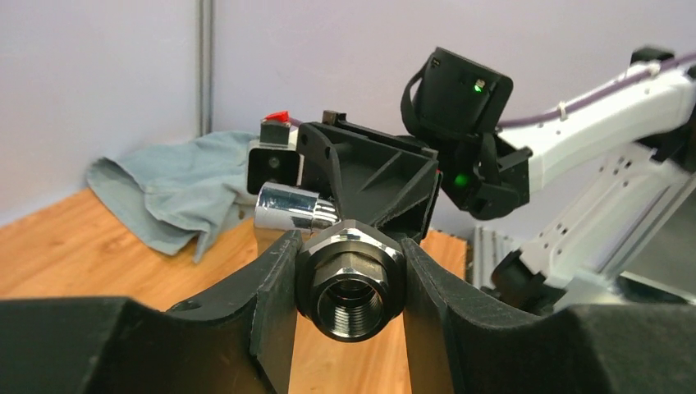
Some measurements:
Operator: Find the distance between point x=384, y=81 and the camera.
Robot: ~74.4 centimetres.
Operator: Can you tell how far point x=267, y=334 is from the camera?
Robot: ~8.5 centimetres.
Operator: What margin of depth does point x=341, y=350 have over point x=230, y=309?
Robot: ~41.0 centimetres.
